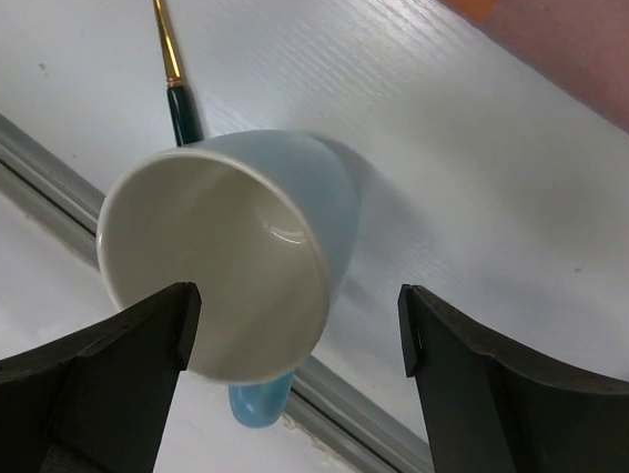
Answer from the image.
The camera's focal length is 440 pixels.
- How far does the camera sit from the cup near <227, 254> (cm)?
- 20.3 cm.
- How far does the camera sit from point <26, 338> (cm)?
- 33.0 cm.
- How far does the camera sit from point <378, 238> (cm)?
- 22.5 cm.
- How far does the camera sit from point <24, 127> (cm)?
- 26.7 cm.
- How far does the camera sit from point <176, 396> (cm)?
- 30.3 cm.
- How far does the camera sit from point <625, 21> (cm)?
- 16.1 cm.
